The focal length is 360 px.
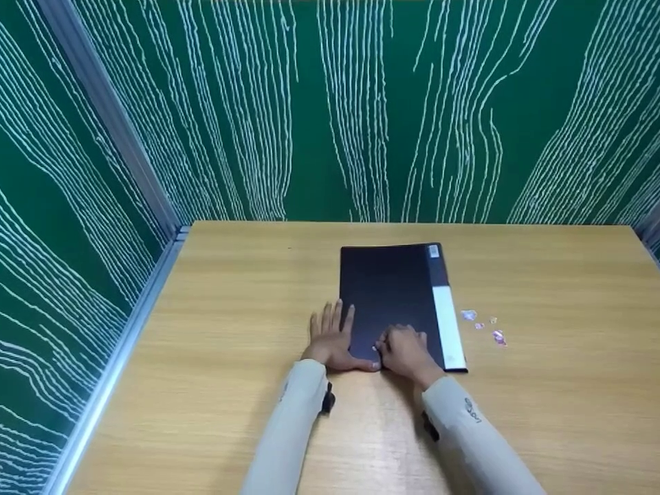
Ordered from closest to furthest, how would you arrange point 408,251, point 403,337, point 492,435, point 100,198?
point 492,435 < point 403,337 < point 100,198 < point 408,251

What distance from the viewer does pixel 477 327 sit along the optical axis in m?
0.72

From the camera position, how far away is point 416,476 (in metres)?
0.55

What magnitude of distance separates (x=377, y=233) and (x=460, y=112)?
33.8cm

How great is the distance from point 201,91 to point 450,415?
71.1 centimetres

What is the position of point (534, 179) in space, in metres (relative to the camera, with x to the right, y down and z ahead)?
(0.455, -0.150, 0.814)

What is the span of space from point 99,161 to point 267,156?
339mm

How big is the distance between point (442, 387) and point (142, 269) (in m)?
0.75

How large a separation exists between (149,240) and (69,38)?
1.548 ft

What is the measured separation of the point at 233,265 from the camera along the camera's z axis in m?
0.87

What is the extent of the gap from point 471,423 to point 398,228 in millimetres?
518

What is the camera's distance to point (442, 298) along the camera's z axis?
759 mm

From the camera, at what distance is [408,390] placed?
0.64 meters

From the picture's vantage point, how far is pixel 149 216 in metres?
0.92

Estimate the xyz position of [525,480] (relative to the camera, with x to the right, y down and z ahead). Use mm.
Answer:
(236, 280, 438)

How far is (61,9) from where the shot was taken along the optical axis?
0.61 metres

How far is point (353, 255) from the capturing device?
0.88 meters

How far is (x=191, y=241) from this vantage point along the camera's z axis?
3.052 feet

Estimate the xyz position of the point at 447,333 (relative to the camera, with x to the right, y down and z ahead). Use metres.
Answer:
(0.228, 0.165, 0.703)

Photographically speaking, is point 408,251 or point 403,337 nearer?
point 403,337

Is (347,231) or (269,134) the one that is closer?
(269,134)

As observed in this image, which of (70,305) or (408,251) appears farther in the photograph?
(408,251)

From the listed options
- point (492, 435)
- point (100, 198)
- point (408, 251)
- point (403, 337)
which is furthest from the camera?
point (408, 251)
